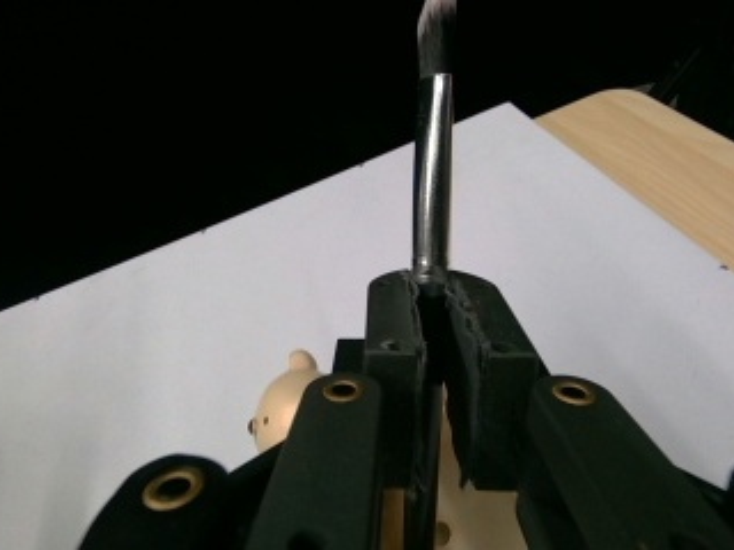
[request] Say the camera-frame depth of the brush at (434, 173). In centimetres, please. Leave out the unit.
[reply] 9.9
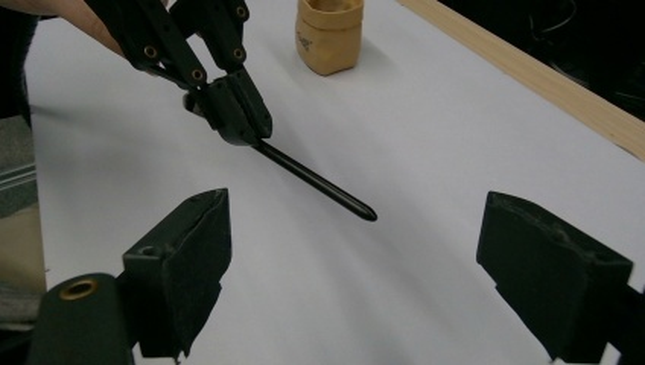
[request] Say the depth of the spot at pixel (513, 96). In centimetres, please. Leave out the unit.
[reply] 37.8
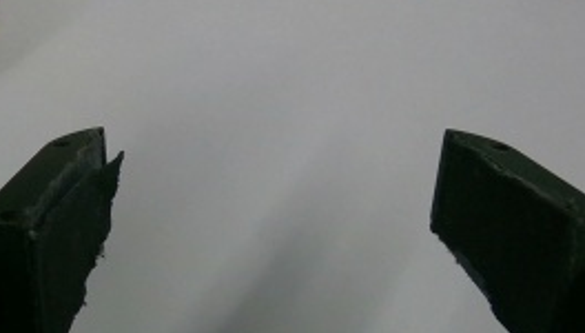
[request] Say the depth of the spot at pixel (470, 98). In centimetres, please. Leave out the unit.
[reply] 22.5
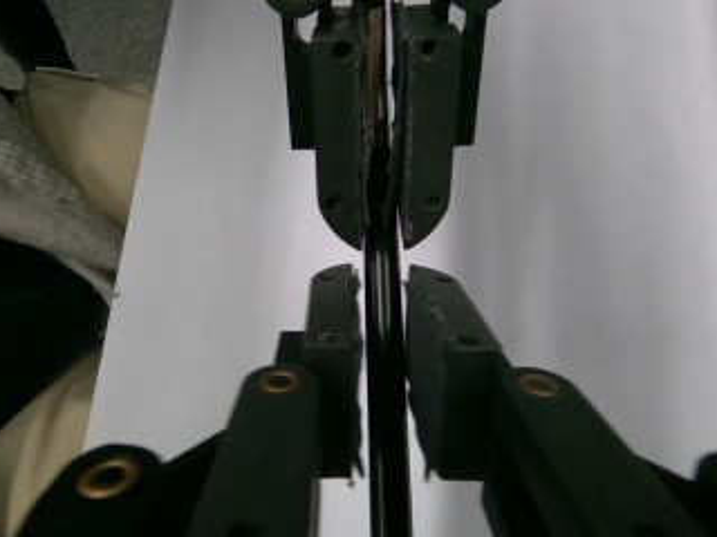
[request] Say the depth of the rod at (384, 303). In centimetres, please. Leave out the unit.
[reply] 8.7
